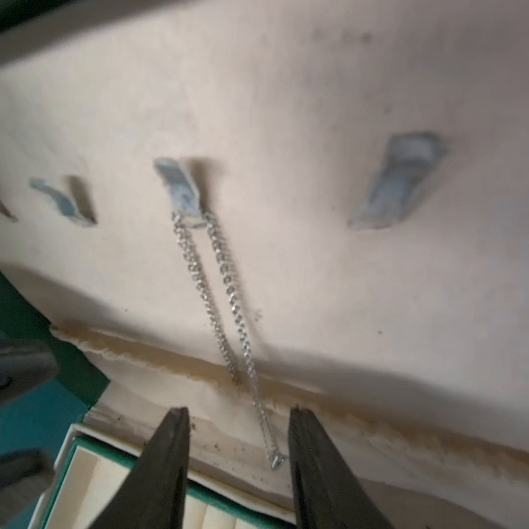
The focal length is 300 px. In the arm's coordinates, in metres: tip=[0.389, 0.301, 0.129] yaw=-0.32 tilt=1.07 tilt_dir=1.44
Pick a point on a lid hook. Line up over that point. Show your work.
Lid hook: pixel (179, 193)
Going straight down, the gripper lands at: (264, 436)
Error right in the picture ≈ 0.004 m
Error up in the picture ≈ 0.043 m
Picture right, in the arm's axes = (cos(yaw), sin(yaw)) = (cos(-0.32), sin(-0.32)) = (0.949, -0.315)
Picture up, in the arm's axes = (-sin(yaw), cos(yaw)) = (0.315, 0.949)
Move = error right × picture right + error up × picture up = 0.004 × (0.949, -0.315) + 0.043 × (0.315, 0.949) = (0.017, 0.040) m
Target = tip + move = (0.389, 0.301) + (0.017, 0.040) = (0.406, 0.341) m
Distance to move = √(0.017² + 0.040²) = 0.043 m
Already lined up (within 0.02 m)? 0.043 ≥ 0.02, so no
